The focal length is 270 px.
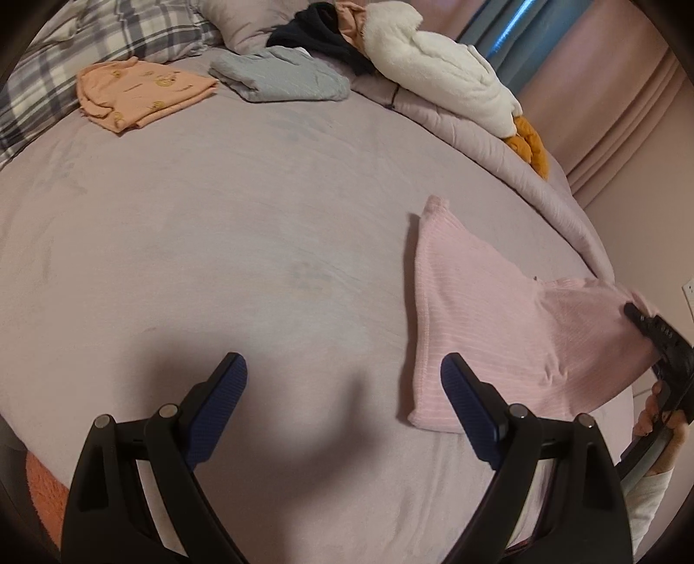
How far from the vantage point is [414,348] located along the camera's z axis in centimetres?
20.3

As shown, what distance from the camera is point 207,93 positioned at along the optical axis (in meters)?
0.278

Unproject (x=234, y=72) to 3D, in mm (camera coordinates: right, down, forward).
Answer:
(-181, -339, 296)

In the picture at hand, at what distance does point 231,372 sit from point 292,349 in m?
0.071

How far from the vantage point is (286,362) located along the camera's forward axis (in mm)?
160

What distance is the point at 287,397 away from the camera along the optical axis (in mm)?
149

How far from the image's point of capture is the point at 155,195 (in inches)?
7.04

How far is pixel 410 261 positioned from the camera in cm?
25.4

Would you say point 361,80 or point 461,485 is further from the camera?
point 361,80

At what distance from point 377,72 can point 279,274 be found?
1.796ft

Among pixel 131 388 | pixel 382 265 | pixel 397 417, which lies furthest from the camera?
pixel 382 265

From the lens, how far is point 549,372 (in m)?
0.243

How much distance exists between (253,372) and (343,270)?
10.8cm

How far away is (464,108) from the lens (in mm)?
471

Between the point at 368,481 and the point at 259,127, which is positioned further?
the point at 259,127

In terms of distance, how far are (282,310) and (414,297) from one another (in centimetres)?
11.7

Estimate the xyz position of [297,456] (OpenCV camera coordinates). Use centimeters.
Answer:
(-2.9, 10.1, 13.1)

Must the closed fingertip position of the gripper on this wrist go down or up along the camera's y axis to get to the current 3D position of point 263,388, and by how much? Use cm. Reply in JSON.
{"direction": "down", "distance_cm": 2.8}

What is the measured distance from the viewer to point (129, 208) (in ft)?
0.533

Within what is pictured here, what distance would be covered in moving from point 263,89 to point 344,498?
463 millimetres

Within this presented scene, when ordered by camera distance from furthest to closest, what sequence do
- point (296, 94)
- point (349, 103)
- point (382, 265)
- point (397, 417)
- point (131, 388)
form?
point (349, 103) → point (296, 94) → point (382, 265) → point (397, 417) → point (131, 388)

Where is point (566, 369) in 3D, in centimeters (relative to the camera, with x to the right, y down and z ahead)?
(28.3, 11.1, 24.5)

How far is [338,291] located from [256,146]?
0.646 ft

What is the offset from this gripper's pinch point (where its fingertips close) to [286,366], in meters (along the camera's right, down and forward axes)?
(-0.038, 0.017, 0.029)

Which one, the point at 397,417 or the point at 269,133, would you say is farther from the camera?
the point at 269,133

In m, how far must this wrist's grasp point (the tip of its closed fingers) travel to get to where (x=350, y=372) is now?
0.049

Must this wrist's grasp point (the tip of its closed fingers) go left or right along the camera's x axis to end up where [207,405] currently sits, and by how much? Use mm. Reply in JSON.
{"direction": "left", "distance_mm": 47}
